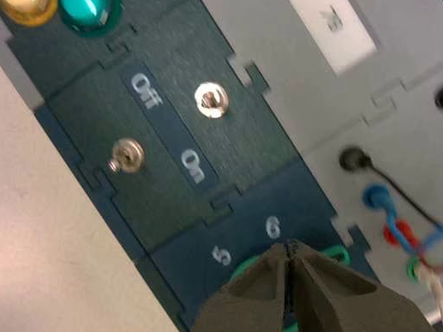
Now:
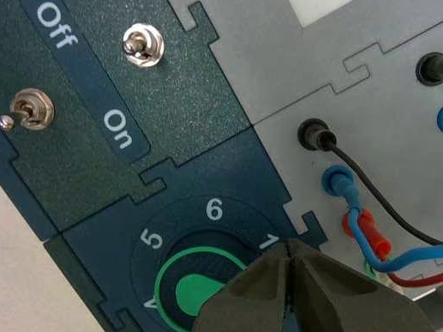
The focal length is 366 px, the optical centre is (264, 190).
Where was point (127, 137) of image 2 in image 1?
[200, 172]
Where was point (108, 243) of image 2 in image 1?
[186, 261]
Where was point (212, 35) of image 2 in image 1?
[265, 87]
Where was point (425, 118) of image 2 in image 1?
out of view
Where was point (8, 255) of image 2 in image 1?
[92, 284]
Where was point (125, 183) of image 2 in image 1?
[199, 209]
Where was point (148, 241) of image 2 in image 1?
[219, 257]
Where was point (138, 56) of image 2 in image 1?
[209, 109]
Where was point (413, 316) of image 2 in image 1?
on the gripper
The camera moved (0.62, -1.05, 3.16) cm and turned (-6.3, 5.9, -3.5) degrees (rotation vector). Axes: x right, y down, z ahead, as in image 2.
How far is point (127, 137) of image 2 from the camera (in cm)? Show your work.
Same point in image 1: (200, 172)
Lens distortion: small
Corrected for the turn = (200, 172) rotated by (6.3, -5.9, 3.5) degrees = (162, 125)
Disparity in x = 162 - 127 = 35 px
Pixels from centre = 162 - 264 = -102 px
Depth = (focal length * move right - pixels from centre * move ahead) / disparity = (366 * 0.62 - (-102) * 3.16) / 35 = (226.92 - (-322.32)) / 35 = 549.24 / 35 = 15.7 cm
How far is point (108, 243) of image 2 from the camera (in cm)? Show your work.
Same point in image 1: (186, 261)
Lens distortion: small
Corrected for the turn = (186, 261) rotated by (6.3, -5.9, 3.5) degrees = (144, 215)
Disparity in x = 144 - 108 = 36 px
Pixels from centre = 144 - 264 = -120 px
Depth = (focal length * move right - pixels from centre * move ahead) / disparity = (366 * 0.62 - (-120) * 3.16) / 36 = (226.92 - (-379.2)) / 36 = 606.12 / 36 = 16.8 cm
